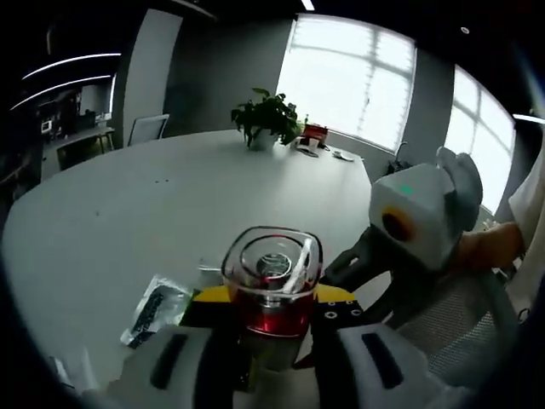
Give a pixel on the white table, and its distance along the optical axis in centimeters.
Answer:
(153, 204), 33.9 centimeters

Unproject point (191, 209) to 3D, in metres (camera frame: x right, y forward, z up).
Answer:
(-0.183, 0.358, -0.011)

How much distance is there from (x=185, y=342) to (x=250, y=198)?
1.351ft

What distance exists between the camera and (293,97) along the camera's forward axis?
211.1 cm

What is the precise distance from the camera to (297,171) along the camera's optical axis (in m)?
0.723

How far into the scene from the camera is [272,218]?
0.391 m

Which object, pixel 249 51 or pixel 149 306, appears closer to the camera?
pixel 149 306

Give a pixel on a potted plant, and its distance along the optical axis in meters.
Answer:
(268, 119), 0.816 meters

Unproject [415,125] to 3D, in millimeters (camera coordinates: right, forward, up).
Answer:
(1739, 1583, 980)

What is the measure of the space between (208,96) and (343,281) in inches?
122.28

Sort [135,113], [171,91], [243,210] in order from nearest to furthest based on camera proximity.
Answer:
[243,210]
[135,113]
[171,91]

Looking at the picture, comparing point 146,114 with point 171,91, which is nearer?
point 146,114

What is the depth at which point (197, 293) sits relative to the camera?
0.644ft

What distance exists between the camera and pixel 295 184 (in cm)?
58.9

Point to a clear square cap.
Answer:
(272, 264)

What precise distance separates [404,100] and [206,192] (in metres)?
2.498

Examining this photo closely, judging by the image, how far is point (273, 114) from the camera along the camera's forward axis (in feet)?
2.649

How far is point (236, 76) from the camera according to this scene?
2143mm

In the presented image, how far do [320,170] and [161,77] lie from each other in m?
2.782

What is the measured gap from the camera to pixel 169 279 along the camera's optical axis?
0.200 metres
